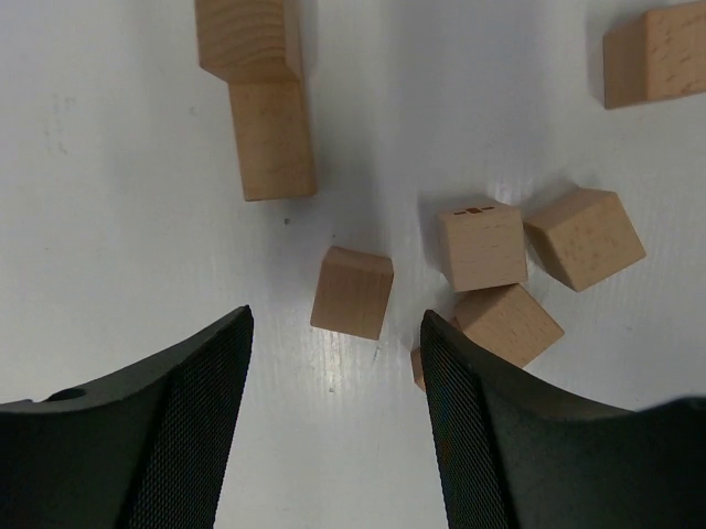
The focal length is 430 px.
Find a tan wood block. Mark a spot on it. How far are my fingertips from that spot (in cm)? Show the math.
Where the fingertips would meet: pixel (334, 318), depth ≈ 14.9 cm
Tan wood block: pixel (270, 118), depth ≈ 17.4 cm
Ahead = object depth − fingertip depth = 17.4 − 14.9 = 2.5 cm
Right of the fingertips ≈ -2.7 cm
Down from the fingertips ≈ -7.8 cm
Straight-line distance = √(ahead² + right² + down²) = √(2.5² + (-2.7)² + (-7.8)²) = 8.6 cm
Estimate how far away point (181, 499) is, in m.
0.09
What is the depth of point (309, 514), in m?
0.24
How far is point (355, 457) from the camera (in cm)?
22.7
